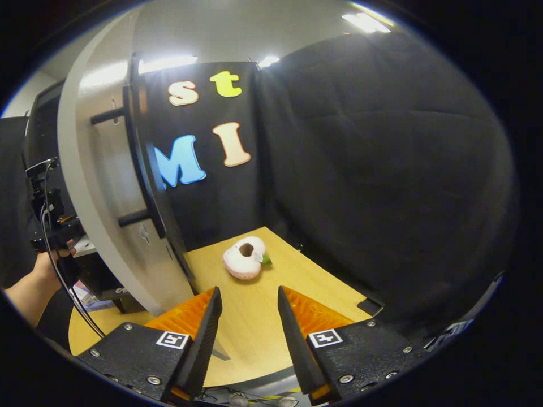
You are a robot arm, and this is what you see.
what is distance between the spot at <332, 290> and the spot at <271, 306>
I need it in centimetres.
21.9 cm.
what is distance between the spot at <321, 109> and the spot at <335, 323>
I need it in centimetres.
96.1 cm.
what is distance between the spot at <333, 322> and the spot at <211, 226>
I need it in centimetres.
95.5 cm.
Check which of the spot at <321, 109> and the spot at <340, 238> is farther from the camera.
The spot at <340, 238>.
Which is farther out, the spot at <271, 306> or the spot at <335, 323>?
The spot at <271, 306>.
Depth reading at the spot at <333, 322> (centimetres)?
8.2 cm.
